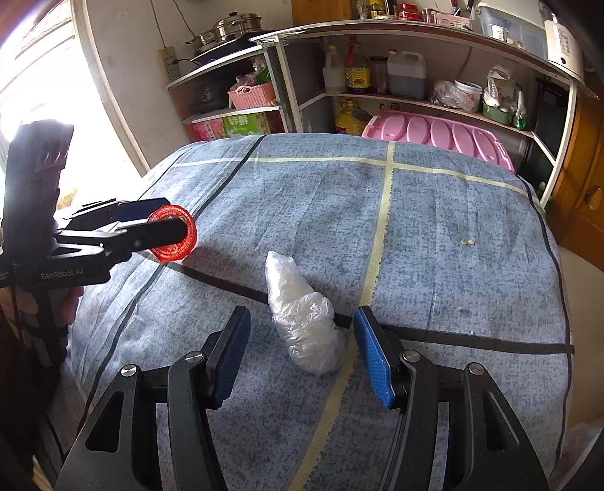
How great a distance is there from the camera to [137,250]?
125mm

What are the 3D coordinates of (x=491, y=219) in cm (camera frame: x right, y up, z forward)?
(15.3, 2.7, 13.7)

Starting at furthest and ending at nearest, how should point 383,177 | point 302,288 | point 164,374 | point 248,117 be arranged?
point 248,117, point 383,177, point 302,288, point 164,374

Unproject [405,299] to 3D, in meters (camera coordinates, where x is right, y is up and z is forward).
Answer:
(0.059, -0.026, 0.119)

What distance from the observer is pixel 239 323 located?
0.101 meters

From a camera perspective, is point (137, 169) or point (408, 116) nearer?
point (408, 116)

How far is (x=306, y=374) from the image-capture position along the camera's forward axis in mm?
106

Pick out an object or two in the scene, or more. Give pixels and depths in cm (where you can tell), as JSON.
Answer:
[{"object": "small crumb", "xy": [468, 242], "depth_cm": 13.1}, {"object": "red disc", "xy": [170, 253], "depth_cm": 15.9}, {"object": "crumpled clear plastic bag", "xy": [302, 320]}]

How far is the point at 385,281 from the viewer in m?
0.130

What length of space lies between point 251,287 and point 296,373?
6.4cm

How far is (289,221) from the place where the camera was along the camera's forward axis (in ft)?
0.586

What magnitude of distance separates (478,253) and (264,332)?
0.489ft

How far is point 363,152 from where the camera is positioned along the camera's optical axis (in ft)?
0.725

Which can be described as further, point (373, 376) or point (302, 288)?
point (302, 288)

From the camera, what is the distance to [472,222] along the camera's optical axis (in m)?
0.141

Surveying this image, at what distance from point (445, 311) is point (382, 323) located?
1.50 inches

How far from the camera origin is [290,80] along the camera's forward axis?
2.242ft

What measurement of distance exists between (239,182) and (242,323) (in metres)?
0.176
